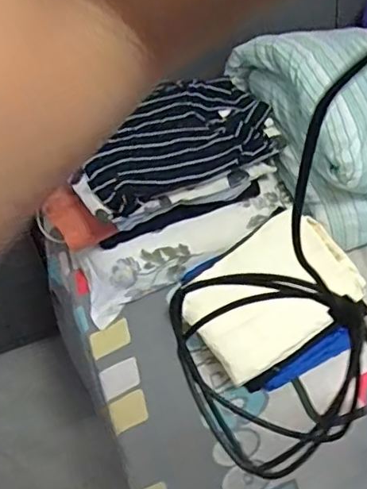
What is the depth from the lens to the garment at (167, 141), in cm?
105.3
